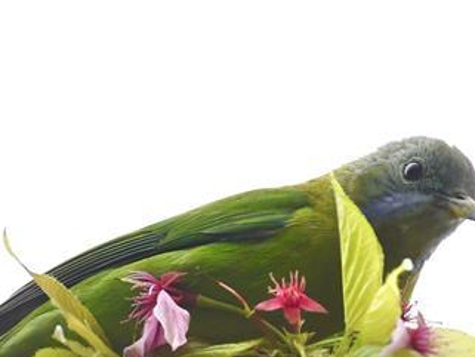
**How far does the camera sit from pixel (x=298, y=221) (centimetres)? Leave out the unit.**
62.7

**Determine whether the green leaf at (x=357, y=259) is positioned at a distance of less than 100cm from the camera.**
Yes

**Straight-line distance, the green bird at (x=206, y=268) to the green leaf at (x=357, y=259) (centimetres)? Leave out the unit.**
15.7

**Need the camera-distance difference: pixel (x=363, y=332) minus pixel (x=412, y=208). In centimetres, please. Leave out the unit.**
-22.0

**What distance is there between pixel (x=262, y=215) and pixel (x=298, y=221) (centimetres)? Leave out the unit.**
1.1

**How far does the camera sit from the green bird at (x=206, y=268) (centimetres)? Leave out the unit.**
59.9

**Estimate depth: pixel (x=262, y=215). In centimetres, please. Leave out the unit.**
62.8

